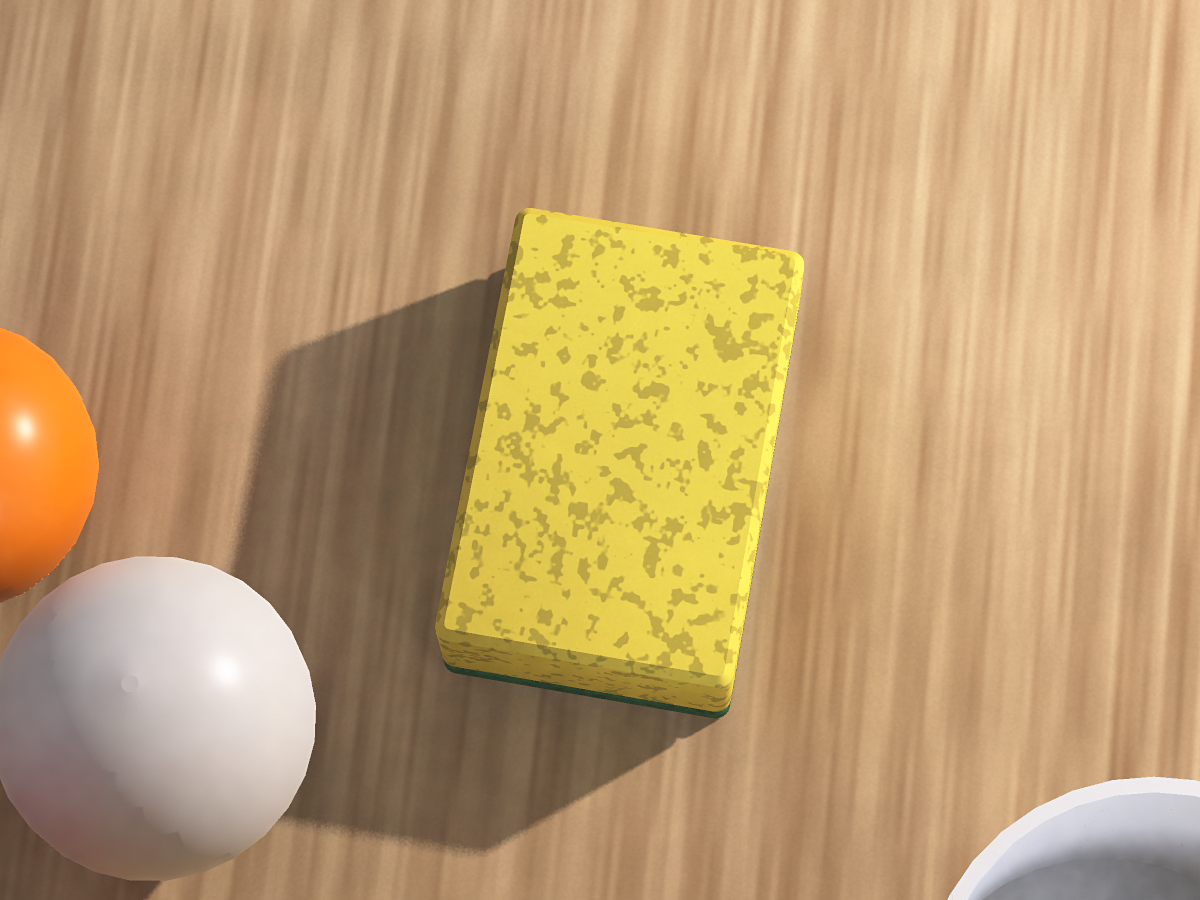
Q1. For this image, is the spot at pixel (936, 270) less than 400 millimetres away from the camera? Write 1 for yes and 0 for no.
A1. 0

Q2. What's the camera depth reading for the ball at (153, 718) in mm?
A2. 686

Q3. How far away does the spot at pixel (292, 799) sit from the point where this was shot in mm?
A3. 717

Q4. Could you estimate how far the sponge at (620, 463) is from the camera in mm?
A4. 731

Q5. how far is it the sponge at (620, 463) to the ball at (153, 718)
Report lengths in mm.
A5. 114

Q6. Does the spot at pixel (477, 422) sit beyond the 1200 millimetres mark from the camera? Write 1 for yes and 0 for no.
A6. 0

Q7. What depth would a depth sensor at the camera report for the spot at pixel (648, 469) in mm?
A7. 730

